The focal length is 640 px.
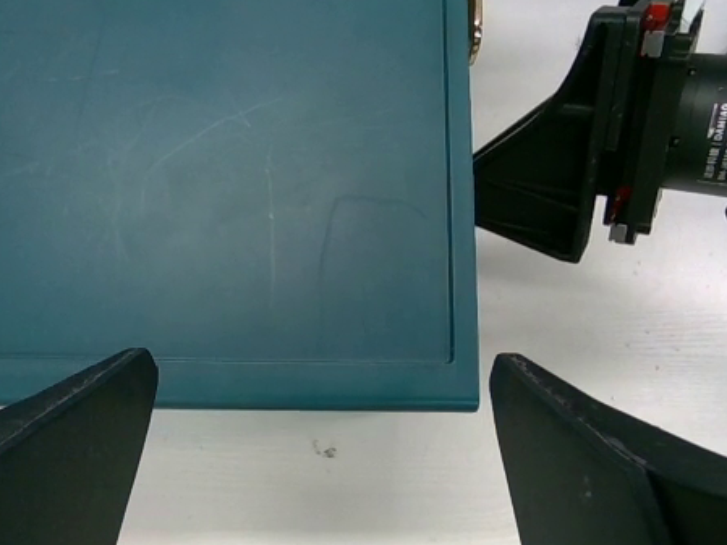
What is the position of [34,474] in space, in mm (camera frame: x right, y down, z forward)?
(-48, 30, 90)

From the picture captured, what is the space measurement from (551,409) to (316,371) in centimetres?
9.3

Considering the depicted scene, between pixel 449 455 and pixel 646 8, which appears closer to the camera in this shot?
pixel 646 8

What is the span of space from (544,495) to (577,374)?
33.7 centimetres

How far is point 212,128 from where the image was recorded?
0.683ft

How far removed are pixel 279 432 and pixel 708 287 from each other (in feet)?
1.034

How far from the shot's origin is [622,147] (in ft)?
0.835

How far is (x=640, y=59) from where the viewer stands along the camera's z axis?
9.28 inches

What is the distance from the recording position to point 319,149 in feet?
0.685

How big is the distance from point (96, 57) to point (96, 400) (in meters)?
0.143

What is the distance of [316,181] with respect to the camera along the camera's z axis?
206 mm

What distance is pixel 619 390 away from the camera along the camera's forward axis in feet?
1.409

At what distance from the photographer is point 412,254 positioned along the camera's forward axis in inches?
7.97

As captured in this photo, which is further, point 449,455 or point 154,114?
point 449,455

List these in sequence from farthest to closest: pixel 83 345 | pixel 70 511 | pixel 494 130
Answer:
pixel 494 130, pixel 83 345, pixel 70 511

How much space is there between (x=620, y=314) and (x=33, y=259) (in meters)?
0.377

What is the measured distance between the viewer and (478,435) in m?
0.418

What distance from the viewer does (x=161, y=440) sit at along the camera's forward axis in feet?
1.329

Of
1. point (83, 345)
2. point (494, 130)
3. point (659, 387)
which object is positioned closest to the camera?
point (83, 345)

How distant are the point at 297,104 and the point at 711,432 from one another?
14.67 inches

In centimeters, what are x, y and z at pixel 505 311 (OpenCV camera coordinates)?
(9.8, 2.7, 43.8)

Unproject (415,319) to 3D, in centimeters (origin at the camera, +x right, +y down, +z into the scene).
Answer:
(1.6, 1.5, 19.7)

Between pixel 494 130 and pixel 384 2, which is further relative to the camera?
pixel 494 130
